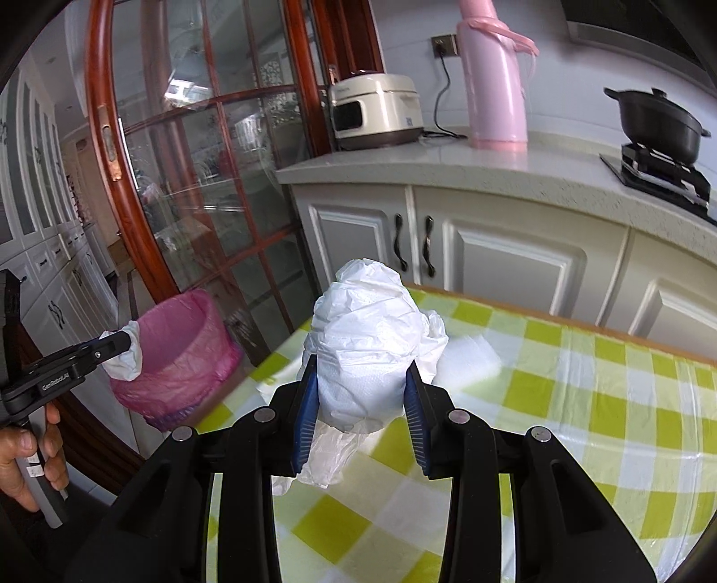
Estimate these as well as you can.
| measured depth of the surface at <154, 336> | 44.6 cm |
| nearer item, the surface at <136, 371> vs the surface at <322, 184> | the surface at <136, 371> |
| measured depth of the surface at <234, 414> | 31.5 cm |
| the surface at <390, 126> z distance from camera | 63.3 cm |
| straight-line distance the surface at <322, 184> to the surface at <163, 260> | 47.0 cm |
